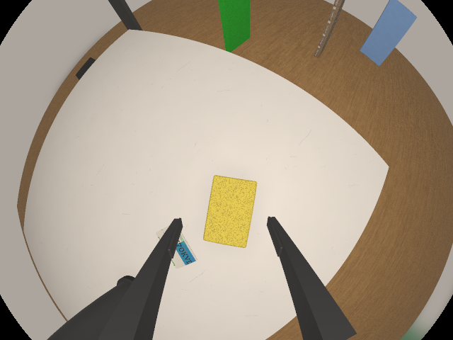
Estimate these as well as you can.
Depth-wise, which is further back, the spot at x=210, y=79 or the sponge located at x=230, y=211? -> The spot at x=210, y=79.
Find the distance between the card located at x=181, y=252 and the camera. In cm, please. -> Approximately 27.6 centimeters.
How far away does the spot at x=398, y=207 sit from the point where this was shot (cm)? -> Approximately 93.9 centimeters.
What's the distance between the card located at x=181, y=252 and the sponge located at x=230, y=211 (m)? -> Approximately 0.134 meters.
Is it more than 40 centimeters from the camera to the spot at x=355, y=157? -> No.
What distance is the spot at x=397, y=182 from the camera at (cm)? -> Approximately 98.3 centimeters.
